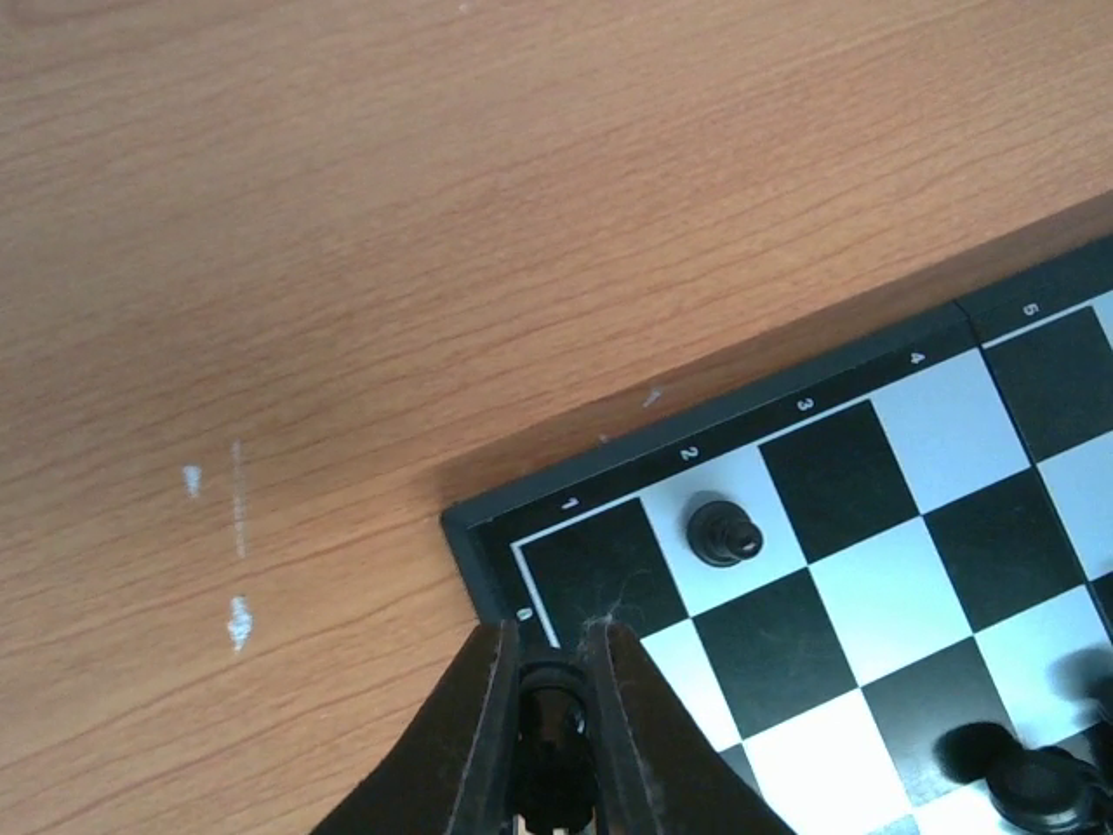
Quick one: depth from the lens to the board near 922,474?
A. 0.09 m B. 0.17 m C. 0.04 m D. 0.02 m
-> B.
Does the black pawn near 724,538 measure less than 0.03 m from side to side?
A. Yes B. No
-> A.
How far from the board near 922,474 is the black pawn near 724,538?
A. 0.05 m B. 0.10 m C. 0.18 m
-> A.
